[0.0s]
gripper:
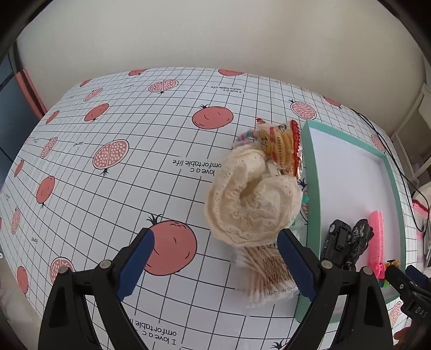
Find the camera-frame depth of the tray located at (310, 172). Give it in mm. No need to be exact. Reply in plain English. The tray located at (310, 172) is at a depth of 195 millimetres.
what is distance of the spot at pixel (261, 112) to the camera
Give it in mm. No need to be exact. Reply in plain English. Seen from the camera, the spot at pixel (261, 112) lies at a depth of 271 millimetres.
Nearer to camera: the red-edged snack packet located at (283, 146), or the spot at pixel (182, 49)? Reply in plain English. Comparing the red-edged snack packet located at (283, 146) with the spot at pixel (182, 49), the nearer to the camera is the red-edged snack packet located at (283, 146).
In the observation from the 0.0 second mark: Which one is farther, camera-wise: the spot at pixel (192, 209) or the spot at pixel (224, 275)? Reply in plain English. Of the spot at pixel (192, 209) and the spot at pixel (224, 275), the one with the larger depth is the spot at pixel (192, 209).
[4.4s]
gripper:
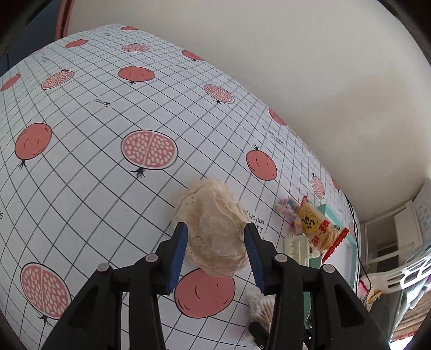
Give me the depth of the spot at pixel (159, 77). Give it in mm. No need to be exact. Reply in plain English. The spot at pixel (159, 77) has a depth from the camera of 250 millimetres.
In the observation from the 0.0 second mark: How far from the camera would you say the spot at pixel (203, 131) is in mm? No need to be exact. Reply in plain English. The spot at pixel (203, 131) sits 244 millimetres from the camera.
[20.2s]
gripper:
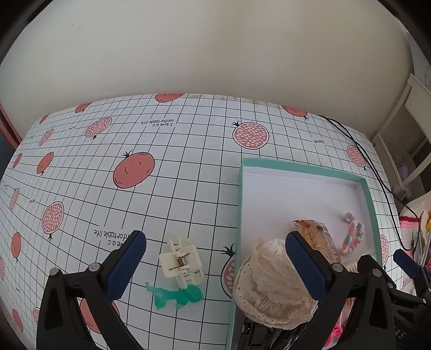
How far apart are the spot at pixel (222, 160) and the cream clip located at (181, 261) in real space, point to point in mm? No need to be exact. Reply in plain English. The cream clip located at (181, 261) lies at a distance from the spot at pixel (222, 160) of about 152 millimetres.
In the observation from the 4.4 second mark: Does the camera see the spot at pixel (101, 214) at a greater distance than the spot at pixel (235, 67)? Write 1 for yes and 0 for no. 0
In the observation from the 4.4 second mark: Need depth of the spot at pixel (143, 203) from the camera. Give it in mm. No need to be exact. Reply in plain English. The camera depth at the spot at pixel (143, 203) is 158 millimetres.
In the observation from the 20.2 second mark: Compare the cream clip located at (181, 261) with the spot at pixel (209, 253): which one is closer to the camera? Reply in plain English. Between the cream clip located at (181, 261) and the spot at pixel (209, 253), the lens is nearest to the cream clip located at (181, 261).
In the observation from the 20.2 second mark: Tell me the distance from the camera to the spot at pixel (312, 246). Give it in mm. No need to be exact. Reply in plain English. The spot at pixel (312, 246) sits 139 millimetres from the camera.
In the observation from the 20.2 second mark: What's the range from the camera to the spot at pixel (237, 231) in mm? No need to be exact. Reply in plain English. The spot at pixel (237, 231) has a depth from the camera of 184 millimetres.
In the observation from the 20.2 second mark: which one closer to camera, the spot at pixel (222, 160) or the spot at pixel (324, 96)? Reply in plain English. Out of the spot at pixel (222, 160) and the spot at pixel (324, 96), closest to the camera is the spot at pixel (222, 160).
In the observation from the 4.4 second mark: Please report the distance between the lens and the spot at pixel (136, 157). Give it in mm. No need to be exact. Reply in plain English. The distance from the camera to the spot at pixel (136, 157) is 174 millimetres.
